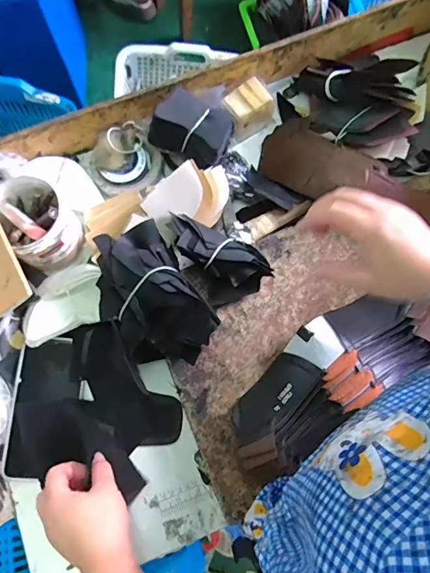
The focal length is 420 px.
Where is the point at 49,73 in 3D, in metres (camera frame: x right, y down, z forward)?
(-0.493, -0.635, 1.241)

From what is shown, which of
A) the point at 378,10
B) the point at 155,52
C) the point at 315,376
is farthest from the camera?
the point at 155,52

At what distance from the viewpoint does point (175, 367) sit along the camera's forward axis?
50.5 cm

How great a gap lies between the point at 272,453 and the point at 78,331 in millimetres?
277

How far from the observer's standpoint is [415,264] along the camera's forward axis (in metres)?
0.328

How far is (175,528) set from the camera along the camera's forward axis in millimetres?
486

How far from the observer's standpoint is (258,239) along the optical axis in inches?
21.02

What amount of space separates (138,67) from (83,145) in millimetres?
561

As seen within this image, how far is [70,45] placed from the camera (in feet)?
4.294

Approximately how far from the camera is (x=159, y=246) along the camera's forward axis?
19.01 inches

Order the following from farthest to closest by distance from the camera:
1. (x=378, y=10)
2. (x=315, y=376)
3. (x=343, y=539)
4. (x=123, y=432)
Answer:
(x=378, y=10) → (x=123, y=432) → (x=315, y=376) → (x=343, y=539)

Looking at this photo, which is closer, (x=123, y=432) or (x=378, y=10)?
(x=123, y=432)

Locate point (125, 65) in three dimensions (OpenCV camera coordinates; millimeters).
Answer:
(-223, -550, 1032)

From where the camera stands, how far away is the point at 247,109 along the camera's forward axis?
0.572 m

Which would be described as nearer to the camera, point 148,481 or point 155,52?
point 148,481

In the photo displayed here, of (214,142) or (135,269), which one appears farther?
(214,142)

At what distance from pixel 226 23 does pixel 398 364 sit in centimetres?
183.7

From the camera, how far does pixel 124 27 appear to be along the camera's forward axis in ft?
5.414

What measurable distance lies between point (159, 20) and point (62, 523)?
1715 millimetres

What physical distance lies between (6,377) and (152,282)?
22.3 cm

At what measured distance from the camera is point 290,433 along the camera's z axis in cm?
45.0

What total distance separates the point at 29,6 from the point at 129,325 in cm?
100.5

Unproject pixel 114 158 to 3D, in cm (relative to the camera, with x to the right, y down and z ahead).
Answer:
(-13.8, -17.5, 56.8)
